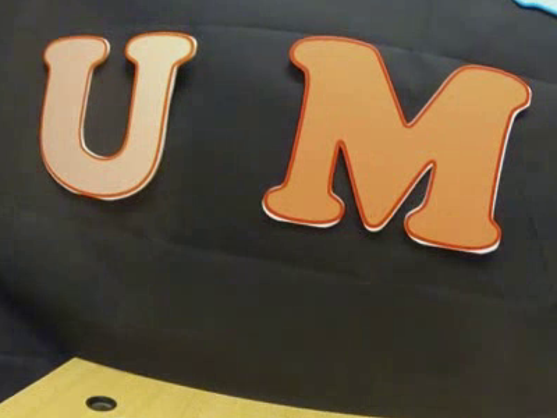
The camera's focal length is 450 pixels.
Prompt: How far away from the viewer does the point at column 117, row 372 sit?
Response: The point at column 117, row 372 sits about 86cm away.

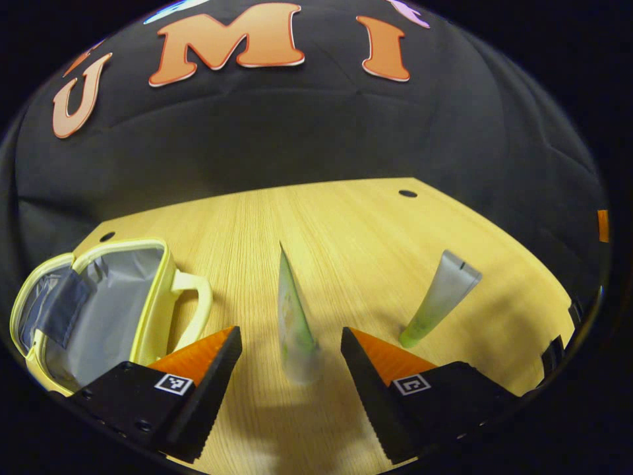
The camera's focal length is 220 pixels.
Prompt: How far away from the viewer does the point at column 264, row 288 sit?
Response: The point at column 264, row 288 sits about 26cm away.

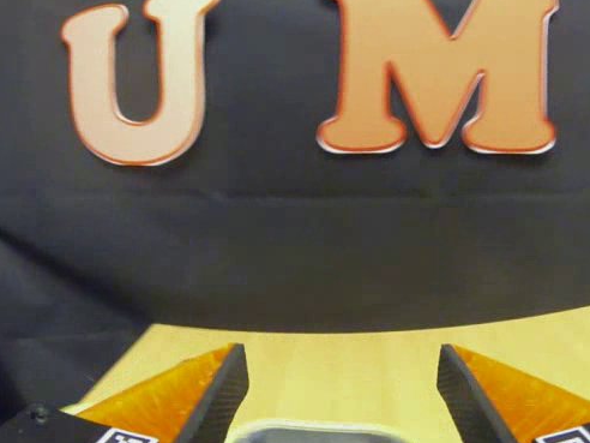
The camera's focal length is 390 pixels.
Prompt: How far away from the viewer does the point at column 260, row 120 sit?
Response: The point at column 260, row 120 sits about 56cm away.

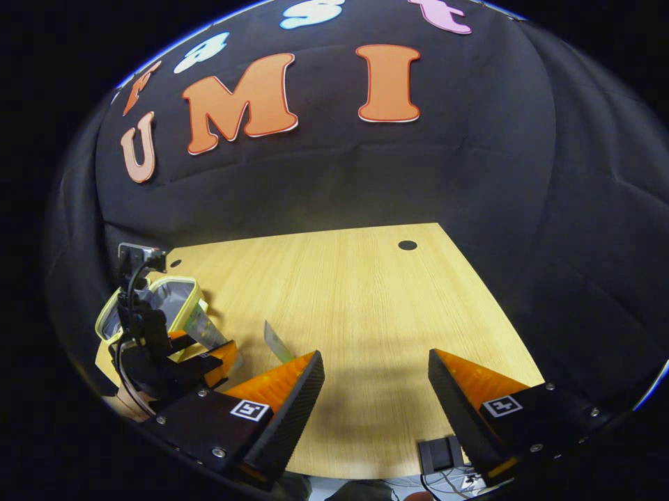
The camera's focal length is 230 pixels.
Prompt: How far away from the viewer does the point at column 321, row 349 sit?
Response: The point at column 321, row 349 sits about 35cm away.

